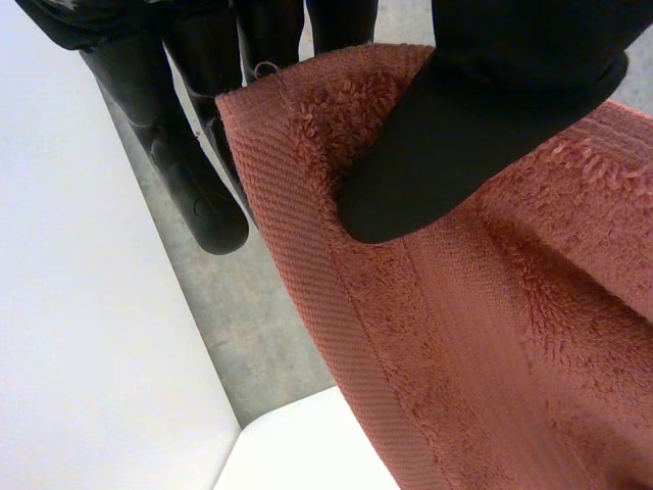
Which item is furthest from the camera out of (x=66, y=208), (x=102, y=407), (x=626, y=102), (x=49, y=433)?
(x=626, y=102)

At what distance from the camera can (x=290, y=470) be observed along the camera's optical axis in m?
0.468

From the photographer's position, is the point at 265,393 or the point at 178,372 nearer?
the point at 178,372

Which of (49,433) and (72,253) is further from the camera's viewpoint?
(72,253)

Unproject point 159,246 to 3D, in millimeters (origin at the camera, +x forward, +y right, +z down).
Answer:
(641, -269, -3)

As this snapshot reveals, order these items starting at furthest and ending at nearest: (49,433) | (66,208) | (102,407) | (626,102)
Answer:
(626,102) > (66,208) > (102,407) > (49,433)

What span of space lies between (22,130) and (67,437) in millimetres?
335

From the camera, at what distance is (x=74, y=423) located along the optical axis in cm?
34.7

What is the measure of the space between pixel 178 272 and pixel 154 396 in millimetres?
242

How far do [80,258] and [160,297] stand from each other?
0.502ft

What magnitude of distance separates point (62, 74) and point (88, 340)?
0.415 metres

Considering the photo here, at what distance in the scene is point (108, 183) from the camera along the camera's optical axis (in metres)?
0.572

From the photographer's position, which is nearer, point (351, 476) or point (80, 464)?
point (80, 464)

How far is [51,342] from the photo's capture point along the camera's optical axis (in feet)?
1.177

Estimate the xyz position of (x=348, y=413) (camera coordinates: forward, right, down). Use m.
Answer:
(0.551, 0.029, 0.228)

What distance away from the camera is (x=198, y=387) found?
1.902 ft

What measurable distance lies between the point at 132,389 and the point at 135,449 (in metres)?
0.064

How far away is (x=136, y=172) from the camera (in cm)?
65.7

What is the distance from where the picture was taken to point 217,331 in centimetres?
67.0

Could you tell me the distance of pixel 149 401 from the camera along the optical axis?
1.495ft

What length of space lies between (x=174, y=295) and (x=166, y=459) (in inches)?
9.92

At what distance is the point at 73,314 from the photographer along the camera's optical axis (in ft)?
1.314

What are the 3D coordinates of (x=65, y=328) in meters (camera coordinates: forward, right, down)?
(0.383, -0.252, 0.077)
